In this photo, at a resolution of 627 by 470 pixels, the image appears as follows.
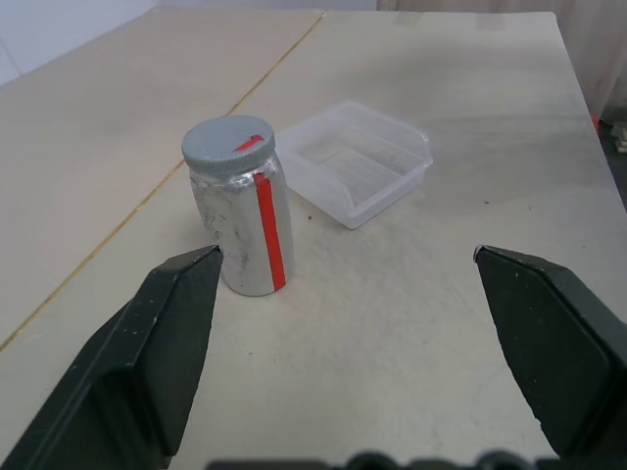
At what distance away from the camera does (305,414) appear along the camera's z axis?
0.198 m

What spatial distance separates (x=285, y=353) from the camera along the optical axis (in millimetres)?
225

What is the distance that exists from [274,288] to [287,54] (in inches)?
17.61

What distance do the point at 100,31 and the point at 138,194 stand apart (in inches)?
22.51

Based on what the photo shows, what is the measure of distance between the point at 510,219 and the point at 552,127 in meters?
0.163

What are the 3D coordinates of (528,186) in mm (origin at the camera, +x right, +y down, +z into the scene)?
(179, -42, 319)

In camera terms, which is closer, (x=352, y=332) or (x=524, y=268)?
(x=524, y=268)

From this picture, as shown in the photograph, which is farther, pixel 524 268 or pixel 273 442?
pixel 273 442

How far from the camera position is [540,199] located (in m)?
0.306

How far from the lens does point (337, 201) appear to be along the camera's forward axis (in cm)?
29.7

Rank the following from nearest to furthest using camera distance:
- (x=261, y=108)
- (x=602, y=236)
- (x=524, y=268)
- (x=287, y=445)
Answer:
(x=524, y=268) < (x=287, y=445) < (x=602, y=236) < (x=261, y=108)

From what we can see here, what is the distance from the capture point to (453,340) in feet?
0.731

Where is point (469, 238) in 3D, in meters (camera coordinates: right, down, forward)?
(0.113, 0.001, 0.280)

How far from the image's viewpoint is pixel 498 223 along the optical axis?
11.38 inches

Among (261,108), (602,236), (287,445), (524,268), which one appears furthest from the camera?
(261,108)

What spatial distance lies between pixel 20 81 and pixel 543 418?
73.2 cm

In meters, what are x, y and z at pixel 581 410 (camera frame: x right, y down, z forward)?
(0.046, 0.030, 0.065)

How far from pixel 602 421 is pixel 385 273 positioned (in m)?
0.201

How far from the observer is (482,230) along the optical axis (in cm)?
28.5

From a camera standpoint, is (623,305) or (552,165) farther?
(552,165)

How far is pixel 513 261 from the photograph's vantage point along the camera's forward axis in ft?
0.283

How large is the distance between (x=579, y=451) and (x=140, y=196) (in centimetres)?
35.1

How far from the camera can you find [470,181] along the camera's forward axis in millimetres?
328
